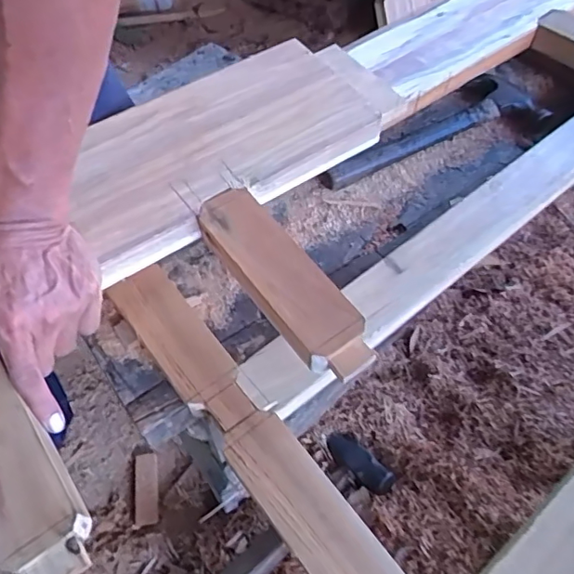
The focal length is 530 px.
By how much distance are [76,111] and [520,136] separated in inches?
19.84

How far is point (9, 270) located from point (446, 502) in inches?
23.28

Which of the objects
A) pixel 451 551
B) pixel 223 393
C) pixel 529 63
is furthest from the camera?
pixel 529 63

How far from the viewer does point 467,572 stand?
61.7cm

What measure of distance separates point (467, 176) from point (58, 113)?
44.4cm

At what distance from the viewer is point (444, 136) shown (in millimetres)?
624

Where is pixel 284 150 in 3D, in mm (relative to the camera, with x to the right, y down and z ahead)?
(-2, -126, 492)

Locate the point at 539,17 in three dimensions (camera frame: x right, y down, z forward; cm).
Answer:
(33.6, -35.9, 70.8)

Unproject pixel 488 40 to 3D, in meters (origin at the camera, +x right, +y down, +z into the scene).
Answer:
(0.247, -0.303, 0.653)

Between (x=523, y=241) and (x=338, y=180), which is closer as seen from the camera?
(x=338, y=180)

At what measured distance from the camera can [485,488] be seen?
0.685 metres

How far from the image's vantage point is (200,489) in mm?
833

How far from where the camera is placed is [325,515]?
14.62 inches

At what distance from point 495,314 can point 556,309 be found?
101 mm

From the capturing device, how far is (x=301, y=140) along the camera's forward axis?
1.632 feet

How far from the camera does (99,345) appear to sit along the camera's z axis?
481 mm

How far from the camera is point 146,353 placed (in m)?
0.475

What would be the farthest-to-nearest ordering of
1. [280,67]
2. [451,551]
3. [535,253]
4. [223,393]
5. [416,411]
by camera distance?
[535,253] → [416,411] → [451,551] → [280,67] → [223,393]

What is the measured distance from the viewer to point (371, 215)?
568 mm

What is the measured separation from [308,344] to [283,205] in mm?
234

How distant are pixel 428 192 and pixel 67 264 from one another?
1.271 ft

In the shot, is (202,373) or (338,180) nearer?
(202,373)
